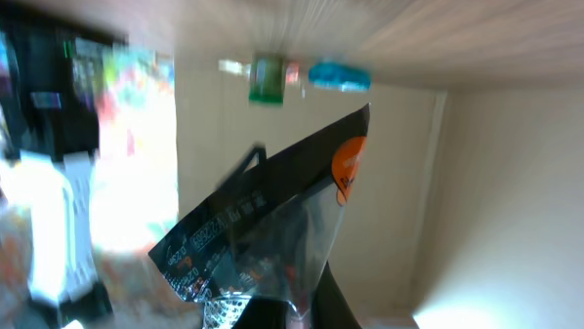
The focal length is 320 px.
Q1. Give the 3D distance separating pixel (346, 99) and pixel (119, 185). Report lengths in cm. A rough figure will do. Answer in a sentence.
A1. Going straight from pixel (346, 99) to pixel (119, 185) covers 191 cm.

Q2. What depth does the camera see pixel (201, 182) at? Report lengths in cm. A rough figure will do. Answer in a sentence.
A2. The distance between the lens and pixel (201, 182) is 99 cm.

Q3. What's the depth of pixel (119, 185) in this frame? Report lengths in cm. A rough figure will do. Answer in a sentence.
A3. The distance between the lens and pixel (119, 185) is 222 cm.

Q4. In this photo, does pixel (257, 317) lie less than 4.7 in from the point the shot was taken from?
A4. yes

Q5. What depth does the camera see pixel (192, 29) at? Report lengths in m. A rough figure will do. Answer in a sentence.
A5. From the viewpoint of this photo, pixel (192, 29) is 0.36 m away.

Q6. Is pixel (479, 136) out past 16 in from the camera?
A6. yes

